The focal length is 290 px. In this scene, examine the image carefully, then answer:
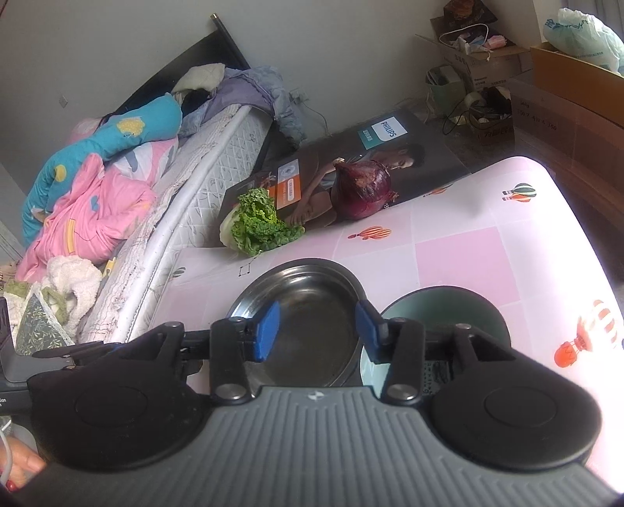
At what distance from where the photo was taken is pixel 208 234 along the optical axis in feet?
2.754

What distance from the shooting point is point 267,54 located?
1.356 m

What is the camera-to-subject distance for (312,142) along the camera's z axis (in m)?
1.685

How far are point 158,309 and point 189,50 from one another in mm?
1501

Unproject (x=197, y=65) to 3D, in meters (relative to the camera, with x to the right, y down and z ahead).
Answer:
(-0.670, -0.984, 1.351)

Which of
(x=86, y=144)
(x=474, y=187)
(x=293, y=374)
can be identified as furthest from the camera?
(x=86, y=144)

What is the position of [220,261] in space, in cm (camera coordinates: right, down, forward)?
(-17.8, 4.3, 52.8)

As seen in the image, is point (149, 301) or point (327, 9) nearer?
point (149, 301)

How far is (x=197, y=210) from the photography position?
813mm

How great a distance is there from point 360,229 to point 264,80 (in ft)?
3.807

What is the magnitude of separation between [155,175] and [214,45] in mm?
926

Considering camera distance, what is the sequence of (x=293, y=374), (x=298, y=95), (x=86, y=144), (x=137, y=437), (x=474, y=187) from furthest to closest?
(x=298, y=95) > (x=86, y=144) > (x=474, y=187) > (x=293, y=374) > (x=137, y=437)

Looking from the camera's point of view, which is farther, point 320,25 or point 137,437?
point 320,25

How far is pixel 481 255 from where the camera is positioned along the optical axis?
27.1cm

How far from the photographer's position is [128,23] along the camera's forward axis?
1.128m

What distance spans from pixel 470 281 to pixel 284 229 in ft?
1.120

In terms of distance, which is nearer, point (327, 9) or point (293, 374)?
point (293, 374)

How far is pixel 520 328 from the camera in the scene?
8.00 inches

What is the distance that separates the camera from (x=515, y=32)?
78.4 cm

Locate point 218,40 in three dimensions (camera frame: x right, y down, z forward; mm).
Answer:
(-532, -1084, 1265)

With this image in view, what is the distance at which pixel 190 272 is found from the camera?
0.522m

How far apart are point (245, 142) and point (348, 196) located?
2.991ft

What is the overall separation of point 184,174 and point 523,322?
860mm
